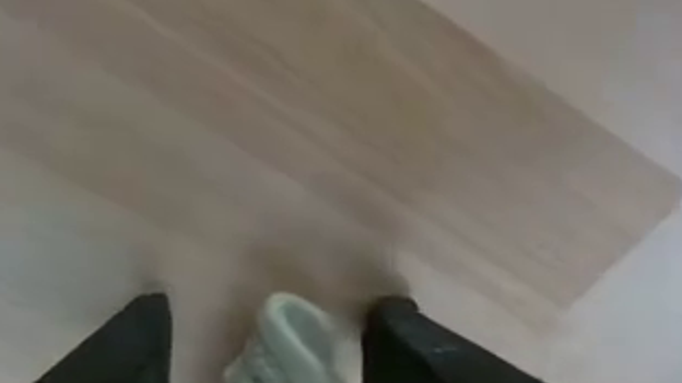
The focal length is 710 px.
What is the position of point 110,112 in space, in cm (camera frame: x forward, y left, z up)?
(8.0, 2.7, 0.9)

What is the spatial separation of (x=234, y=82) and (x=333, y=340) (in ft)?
0.133

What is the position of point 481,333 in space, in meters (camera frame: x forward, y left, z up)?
(0.108, -0.020, -0.021)

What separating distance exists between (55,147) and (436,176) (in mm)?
47

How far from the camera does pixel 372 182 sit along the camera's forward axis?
9.1cm

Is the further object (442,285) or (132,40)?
(442,285)

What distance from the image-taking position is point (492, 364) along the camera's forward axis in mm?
85

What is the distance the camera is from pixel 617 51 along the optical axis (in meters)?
0.089

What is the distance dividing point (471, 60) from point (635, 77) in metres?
0.020

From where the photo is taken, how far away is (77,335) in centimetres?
9.5

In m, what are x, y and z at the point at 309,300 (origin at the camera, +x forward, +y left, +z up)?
(0.098, 0.005, -0.015)

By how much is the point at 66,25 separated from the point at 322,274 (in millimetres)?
46

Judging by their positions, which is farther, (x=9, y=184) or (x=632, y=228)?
(x=632, y=228)

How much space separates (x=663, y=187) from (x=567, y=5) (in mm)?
30

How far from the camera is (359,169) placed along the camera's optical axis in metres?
0.090

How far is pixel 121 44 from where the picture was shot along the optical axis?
0.252ft

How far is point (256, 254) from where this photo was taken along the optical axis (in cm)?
9.3

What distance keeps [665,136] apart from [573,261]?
2.0cm

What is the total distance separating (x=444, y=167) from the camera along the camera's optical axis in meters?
0.092

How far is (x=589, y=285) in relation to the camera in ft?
0.349
